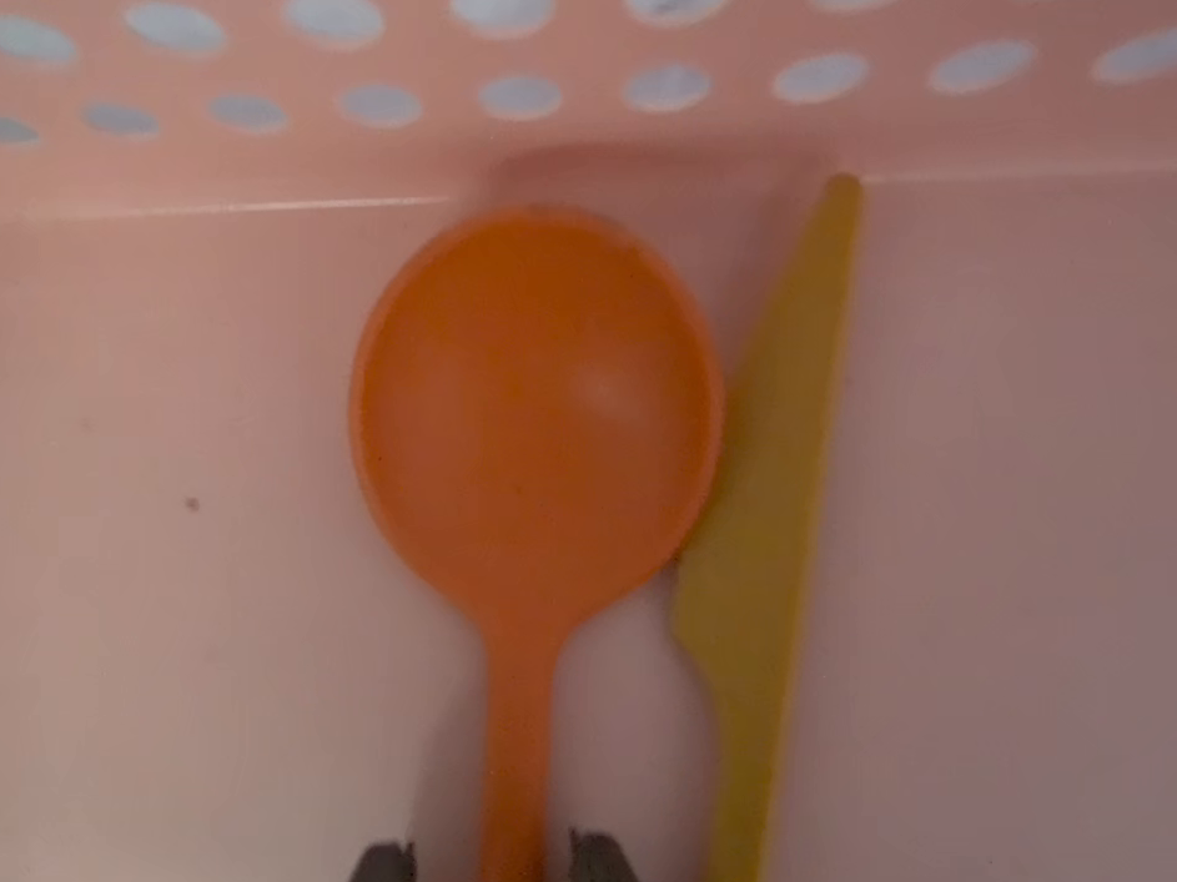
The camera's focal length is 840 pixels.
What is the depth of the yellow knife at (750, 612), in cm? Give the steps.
Real size ≈ 1.4 cm
Opposite edges: (669, 601), (804, 620)
Apparent size = √((804 - 669)² + (620 - 601)²) = 136 px
Distance = focal length × real size / apparent size = 840 × 1.4 / 136 = 8.6 cm
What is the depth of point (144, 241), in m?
0.109
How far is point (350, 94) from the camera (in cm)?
8.4
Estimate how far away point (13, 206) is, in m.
0.110
